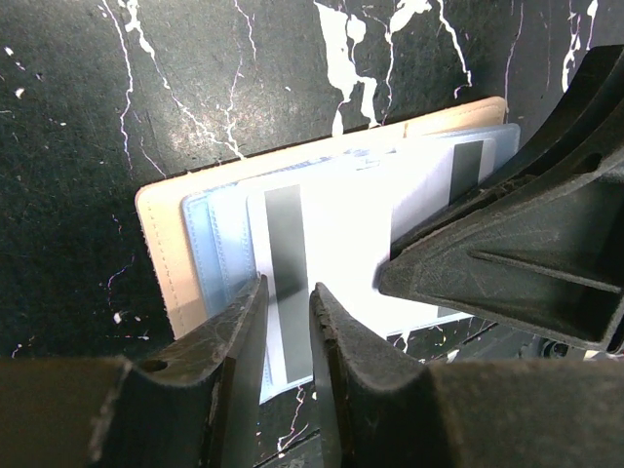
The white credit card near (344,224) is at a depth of 0.156 m.
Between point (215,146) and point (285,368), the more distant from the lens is point (285,368).
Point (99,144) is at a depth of 0.113 m.
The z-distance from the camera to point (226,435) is 0.072 m.
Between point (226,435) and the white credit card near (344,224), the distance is 0.096 m.
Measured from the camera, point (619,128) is 0.134 m away.
